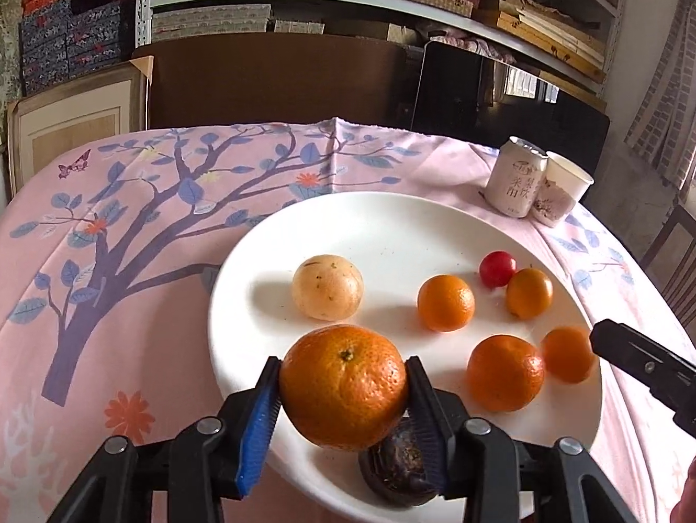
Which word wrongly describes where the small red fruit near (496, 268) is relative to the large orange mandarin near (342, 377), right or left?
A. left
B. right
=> A
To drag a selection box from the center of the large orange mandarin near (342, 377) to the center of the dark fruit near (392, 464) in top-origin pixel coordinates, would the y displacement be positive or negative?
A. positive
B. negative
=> A
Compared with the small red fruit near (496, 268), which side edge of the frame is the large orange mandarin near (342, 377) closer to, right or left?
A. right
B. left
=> B
